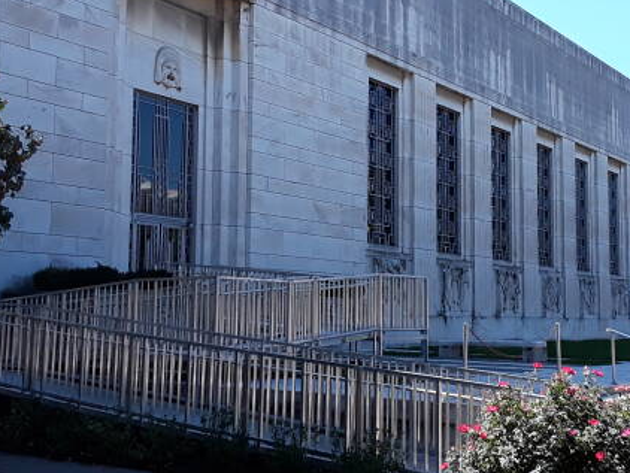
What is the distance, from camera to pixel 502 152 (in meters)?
32.3

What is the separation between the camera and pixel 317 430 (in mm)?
10188

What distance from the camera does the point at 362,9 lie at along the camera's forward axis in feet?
82.7

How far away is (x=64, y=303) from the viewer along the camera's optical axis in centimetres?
1512

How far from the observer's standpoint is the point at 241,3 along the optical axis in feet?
69.8

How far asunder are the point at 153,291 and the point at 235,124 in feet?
22.1

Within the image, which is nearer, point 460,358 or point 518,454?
point 518,454

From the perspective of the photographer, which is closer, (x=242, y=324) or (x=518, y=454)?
(x=518, y=454)

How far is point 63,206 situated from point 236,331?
183 inches

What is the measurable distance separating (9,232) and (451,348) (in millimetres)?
13603

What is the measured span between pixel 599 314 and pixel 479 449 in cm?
3117

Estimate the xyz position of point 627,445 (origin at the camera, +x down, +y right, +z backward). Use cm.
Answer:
(151, 226, -729)

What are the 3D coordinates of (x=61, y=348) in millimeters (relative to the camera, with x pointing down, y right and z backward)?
(1260, -2855, -11688)

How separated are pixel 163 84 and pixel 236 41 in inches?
86.1

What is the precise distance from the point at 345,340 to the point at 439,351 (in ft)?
24.5

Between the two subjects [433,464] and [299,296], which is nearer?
[433,464]

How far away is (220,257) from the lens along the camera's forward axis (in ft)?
67.2

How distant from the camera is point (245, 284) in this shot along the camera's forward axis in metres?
15.8

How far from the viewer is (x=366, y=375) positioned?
9.97m

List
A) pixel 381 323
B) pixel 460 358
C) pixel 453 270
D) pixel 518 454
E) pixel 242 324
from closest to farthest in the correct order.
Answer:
pixel 518 454 < pixel 242 324 < pixel 381 323 < pixel 460 358 < pixel 453 270

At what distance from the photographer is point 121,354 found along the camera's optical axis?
37.1 feet

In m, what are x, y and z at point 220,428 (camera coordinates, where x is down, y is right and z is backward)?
(1.91, -0.94, -10.24)

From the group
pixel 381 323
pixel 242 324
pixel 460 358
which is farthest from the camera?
pixel 460 358
